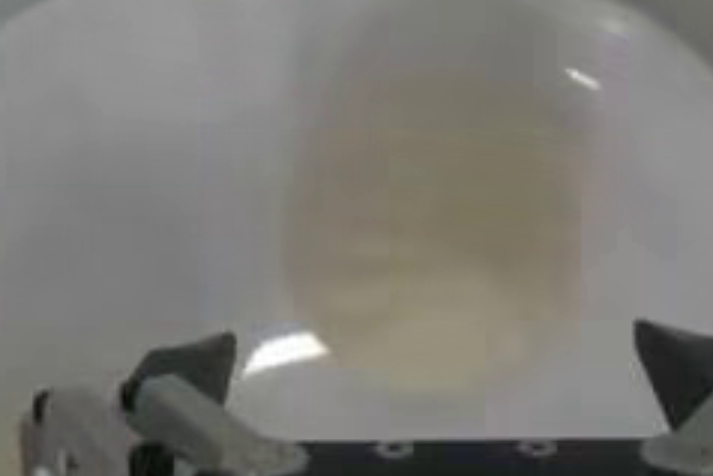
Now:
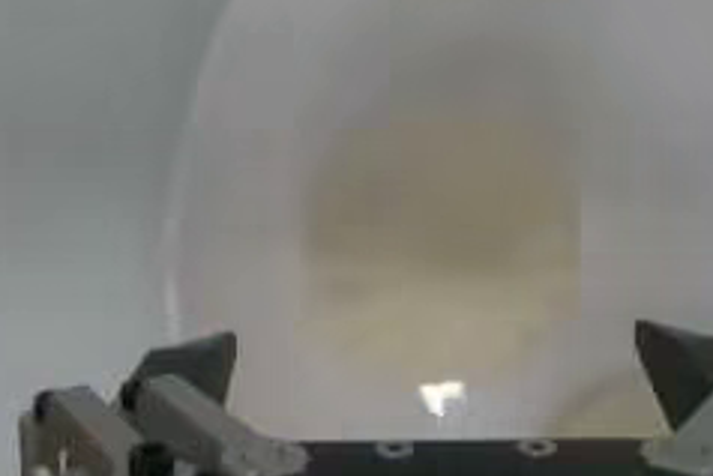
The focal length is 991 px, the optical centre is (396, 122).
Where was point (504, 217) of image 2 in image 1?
out of view
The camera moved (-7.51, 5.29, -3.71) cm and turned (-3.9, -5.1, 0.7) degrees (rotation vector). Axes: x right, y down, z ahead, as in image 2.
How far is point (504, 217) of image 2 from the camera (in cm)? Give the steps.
In image 1: out of view, so can't triangulate
Estimated depth ~ 30.0 cm
